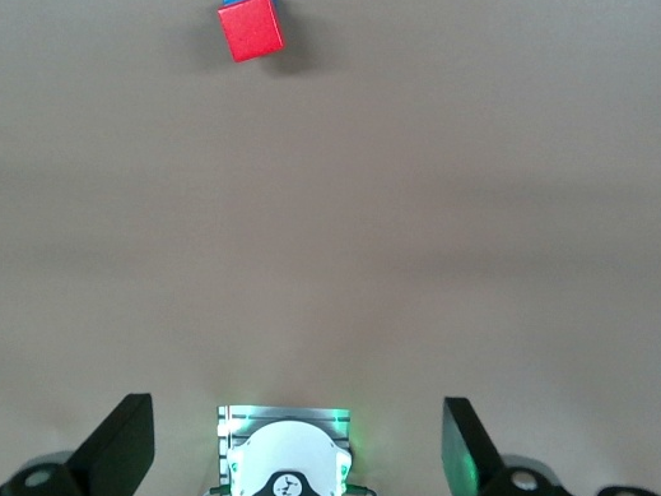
(1) How much distance separates the camera from the surface at [434, 94] (centimeters)?
Solution: 56.4
(2) distance camera the surface at [638, 14]
(in centimeters)
Solution: 53.5
(3) Judging from the image, how far is the surface at [434, 94] from the surface at [80, 434] (centimeters)?
Solution: 68.8
(4) Is the surface at [462, 270] more remote from the camera than the surface at [577, 65]? Reply YES or NO.
Solution: YES
(5) What depth does the camera see the surface at [575, 480] at (centimeters)?
Solution: 79.5
